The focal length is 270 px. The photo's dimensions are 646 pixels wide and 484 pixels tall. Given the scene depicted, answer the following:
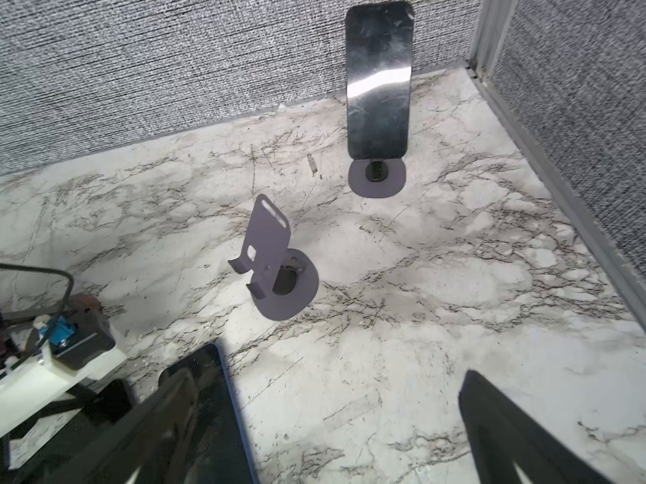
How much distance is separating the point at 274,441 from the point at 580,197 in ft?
1.60

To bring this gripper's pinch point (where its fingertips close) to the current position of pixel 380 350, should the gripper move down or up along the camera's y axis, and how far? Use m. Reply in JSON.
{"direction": "down", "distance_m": 0.057}

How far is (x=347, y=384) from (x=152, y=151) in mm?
521

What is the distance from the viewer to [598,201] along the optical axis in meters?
0.35

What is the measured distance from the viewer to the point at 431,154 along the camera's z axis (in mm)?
400

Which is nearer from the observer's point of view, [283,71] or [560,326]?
[560,326]

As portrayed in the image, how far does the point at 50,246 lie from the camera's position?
17.65 inches

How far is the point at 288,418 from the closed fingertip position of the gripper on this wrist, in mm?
212

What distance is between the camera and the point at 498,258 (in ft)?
1.01

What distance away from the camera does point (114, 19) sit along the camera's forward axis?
39.0 cm

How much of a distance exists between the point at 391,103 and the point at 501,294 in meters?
0.23

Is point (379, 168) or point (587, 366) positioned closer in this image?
point (587, 366)

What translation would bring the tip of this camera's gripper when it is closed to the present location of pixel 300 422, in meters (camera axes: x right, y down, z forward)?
(-0.024, 0.115, 0.171)

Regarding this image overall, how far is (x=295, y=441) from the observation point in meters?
0.26

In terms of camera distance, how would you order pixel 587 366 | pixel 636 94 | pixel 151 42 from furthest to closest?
pixel 151 42
pixel 636 94
pixel 587 366

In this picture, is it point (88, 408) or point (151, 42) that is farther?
point (151, 42)

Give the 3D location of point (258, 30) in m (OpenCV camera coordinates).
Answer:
(-0.100, -0.308, 0.418)

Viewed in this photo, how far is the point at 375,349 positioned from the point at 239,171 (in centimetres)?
33.7

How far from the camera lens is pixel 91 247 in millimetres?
431

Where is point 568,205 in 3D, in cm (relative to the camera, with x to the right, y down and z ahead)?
(32.6, -4.6, 34.8)

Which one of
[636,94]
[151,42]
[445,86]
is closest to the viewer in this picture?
[636,94]

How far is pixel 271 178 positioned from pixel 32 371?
0.32 meters

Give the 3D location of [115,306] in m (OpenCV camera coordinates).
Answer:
(-0.276, 0.080, 0.372)

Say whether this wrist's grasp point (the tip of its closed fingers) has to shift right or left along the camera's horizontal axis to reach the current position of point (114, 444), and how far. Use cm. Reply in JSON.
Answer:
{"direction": "left", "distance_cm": 5.3}

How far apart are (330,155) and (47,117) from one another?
51.2cm

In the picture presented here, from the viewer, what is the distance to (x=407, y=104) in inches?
11.97

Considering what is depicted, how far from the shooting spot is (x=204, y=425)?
0.28 metres
